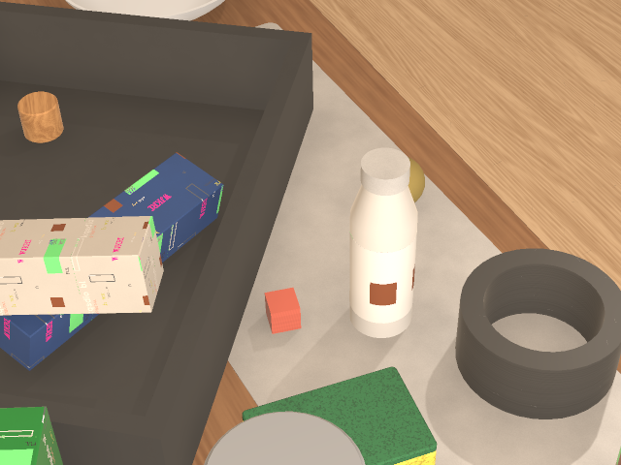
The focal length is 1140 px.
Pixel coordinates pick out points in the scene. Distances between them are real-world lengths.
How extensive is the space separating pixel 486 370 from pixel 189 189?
0.25 m

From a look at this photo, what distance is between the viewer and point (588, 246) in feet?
6.87

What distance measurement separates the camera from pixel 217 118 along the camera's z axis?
944 mm

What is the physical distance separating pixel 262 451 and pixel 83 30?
0.50 metres

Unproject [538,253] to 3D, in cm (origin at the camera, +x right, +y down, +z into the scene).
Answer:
(15.1, 1.4, 75.8)

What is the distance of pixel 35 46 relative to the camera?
3.136 feet

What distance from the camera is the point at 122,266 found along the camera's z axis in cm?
67.5

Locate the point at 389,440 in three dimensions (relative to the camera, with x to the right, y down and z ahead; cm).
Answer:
(4.6, 12.2, 67.1)

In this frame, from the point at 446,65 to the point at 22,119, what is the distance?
171.1cm

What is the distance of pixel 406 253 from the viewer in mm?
722

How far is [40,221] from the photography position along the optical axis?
2.321 ft

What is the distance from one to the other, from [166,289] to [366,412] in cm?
19.1

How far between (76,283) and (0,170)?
0.25 m

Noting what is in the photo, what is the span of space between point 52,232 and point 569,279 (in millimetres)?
332

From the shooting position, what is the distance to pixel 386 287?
28.99 inches

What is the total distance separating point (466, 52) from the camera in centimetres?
255.0

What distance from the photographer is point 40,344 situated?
72.8 cm

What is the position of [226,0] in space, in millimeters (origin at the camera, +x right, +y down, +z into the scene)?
(-79, -220, 1082)
